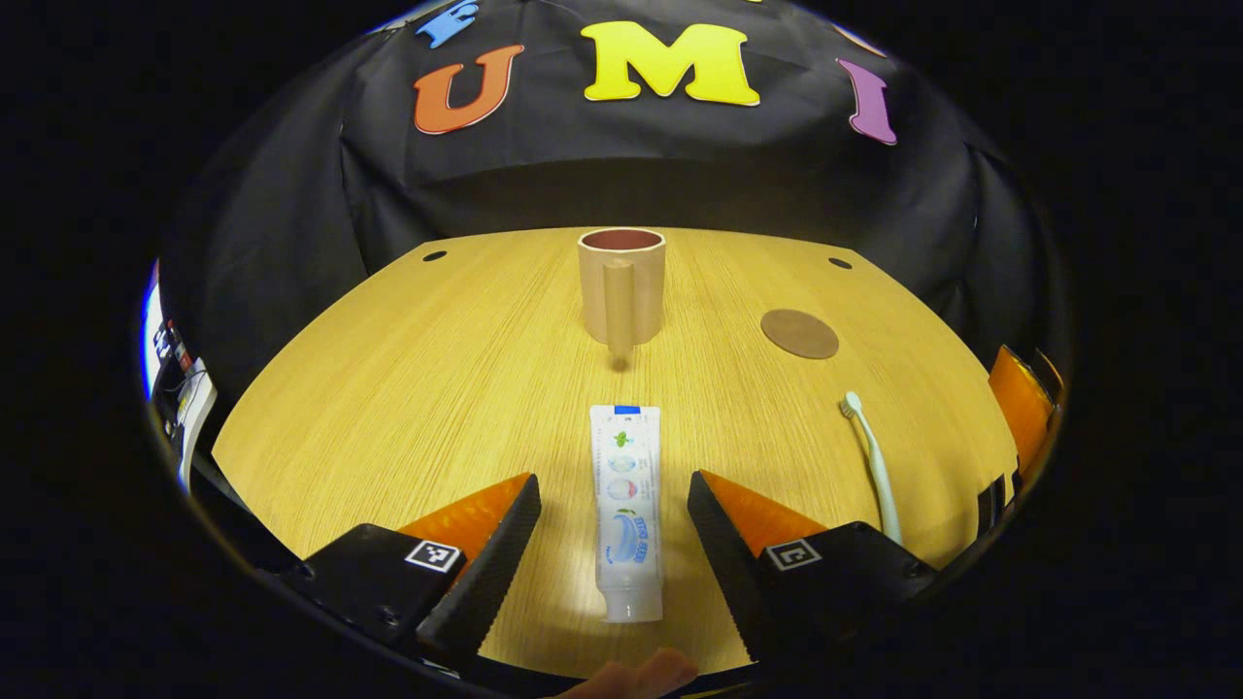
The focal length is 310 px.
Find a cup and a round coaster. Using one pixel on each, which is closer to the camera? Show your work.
Cup: at (619, 250), depth ≈ 21.5 cm
Round coaster: at (796, 331), depth ≈ 28.6 cm
Compare the depths: 21.5 < 28.6
Closer to the camera: cup
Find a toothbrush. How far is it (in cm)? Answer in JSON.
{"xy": [852, 406], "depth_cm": 18.9}
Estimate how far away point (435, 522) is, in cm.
8.9
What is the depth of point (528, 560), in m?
0.130
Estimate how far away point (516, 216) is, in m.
0.562
